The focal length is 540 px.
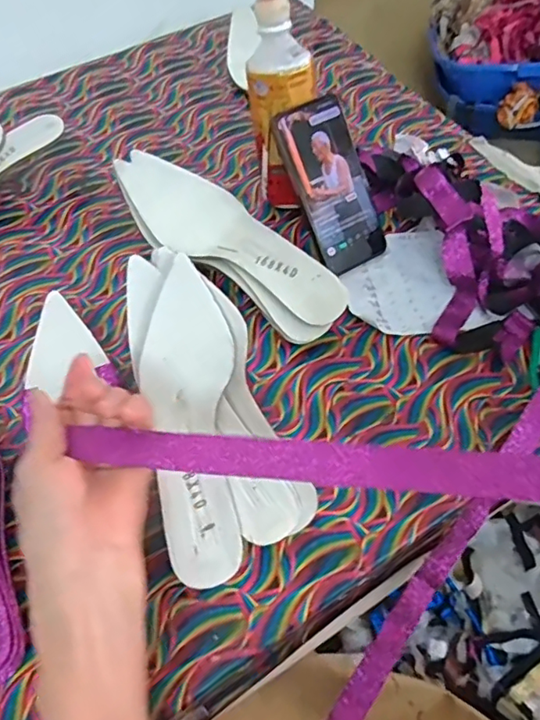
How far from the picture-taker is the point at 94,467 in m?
0.337

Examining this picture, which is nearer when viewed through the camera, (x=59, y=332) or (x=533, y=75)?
(x=59, y=332)

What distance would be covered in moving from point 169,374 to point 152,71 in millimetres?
532

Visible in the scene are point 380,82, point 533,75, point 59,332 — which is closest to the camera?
point 59,332

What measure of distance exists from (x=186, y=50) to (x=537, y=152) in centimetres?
130.1

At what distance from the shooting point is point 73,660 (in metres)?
0.267

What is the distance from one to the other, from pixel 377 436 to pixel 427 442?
0.142 ft

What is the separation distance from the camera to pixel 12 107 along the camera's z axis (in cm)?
71.6

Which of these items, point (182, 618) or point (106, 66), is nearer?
point (182, 618)

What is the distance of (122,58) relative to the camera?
787 mm

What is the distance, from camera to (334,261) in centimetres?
55.6

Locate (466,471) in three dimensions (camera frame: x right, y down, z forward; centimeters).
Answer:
(10.5, 6.0, 28.9)

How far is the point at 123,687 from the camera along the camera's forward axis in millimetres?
272

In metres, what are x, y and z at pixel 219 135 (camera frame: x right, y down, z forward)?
(-0.064, -0.289, 0.694)

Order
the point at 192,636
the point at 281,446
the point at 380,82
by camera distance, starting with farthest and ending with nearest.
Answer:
the point at 380,82, the point at 192,636, the point at 281,446

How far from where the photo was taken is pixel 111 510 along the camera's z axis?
0.967ft

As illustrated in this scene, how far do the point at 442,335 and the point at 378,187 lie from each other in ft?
0.661

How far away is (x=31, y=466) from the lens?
0.311 meters

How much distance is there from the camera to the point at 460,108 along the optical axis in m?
1.673

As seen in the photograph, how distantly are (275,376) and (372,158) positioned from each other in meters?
0.290

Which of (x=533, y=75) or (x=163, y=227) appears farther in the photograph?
(x=533, y=75)

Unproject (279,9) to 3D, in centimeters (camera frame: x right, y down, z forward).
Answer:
(0.8, -31.6, 48.5)

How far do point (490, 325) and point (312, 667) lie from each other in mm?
362
